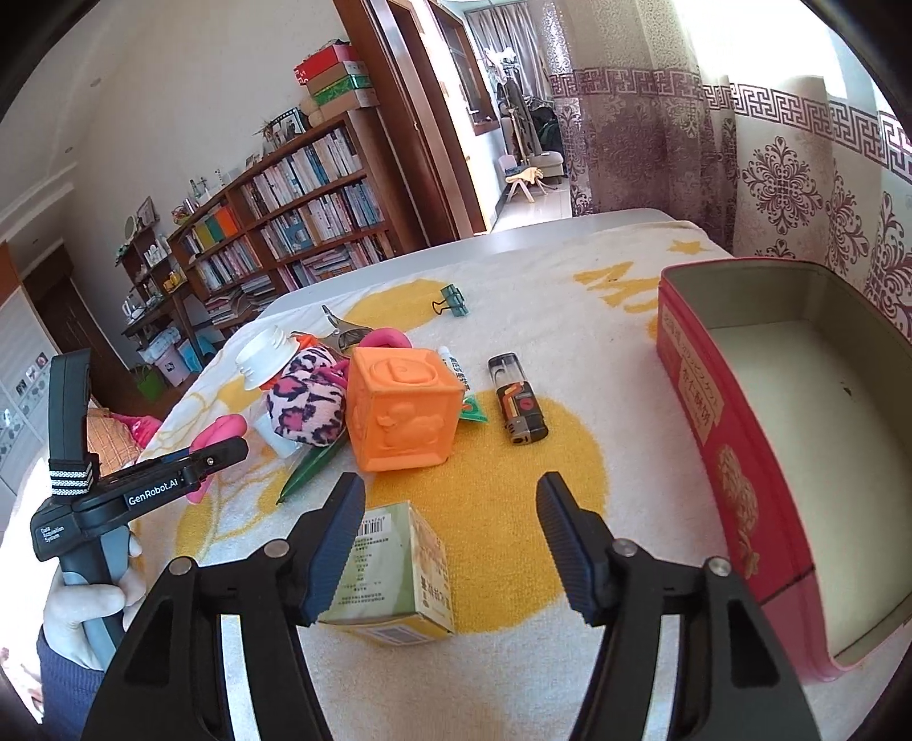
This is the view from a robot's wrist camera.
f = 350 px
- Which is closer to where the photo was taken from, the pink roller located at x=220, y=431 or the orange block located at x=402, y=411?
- It looks like the orange block is nearer.
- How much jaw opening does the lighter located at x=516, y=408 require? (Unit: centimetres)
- That'd be about 2.3 cm.
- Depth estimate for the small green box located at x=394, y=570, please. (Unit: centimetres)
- That's 11.3 cm.
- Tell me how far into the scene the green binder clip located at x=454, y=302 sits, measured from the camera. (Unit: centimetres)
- Close to 33.7 cm.
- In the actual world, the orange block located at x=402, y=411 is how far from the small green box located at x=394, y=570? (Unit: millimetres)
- It's about 85 mm.
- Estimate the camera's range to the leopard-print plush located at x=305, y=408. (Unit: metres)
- Looks like 0.197 m.
